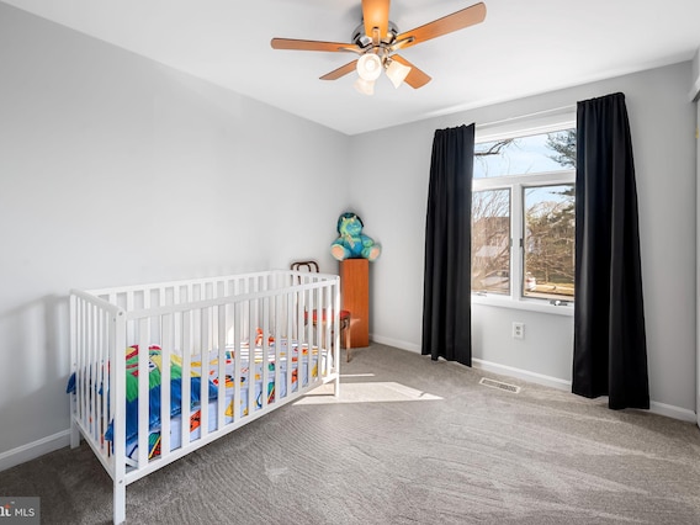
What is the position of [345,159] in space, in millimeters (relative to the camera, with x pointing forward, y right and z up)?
(3910, -46, 1137)

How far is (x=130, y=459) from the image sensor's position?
4.84ft

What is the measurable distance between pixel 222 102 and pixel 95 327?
1852 millimetres

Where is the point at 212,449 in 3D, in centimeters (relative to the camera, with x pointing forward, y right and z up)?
(192, -75, -101)

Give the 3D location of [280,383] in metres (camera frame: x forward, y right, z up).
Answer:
(2.12, -0.42, -0.73)

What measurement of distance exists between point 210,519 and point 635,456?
2.12 meters

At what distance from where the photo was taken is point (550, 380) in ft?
9.04

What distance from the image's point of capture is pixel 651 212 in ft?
7.63

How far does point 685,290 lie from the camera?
224cm

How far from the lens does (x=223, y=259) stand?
2753 millimetres

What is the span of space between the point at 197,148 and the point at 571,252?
2921 millimetres

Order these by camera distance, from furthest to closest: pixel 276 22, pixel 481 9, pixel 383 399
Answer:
1. pixel 383 399
2. pixel 276 22
3. pixel 481 9

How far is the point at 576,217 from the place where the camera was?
8.36ft

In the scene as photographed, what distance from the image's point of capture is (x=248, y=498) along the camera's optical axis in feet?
5.12

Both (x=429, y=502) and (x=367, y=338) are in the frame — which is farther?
(x=367, y=338)

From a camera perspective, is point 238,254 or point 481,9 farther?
point 238,254

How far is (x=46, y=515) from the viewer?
4.77ft

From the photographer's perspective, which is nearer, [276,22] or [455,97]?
[276,22]

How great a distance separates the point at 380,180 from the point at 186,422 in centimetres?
284

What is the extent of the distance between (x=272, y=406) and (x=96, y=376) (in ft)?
2.90

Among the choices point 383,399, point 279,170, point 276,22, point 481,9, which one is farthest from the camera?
point 279,170

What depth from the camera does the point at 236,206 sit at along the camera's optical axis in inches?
112

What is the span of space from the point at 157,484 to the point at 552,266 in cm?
296
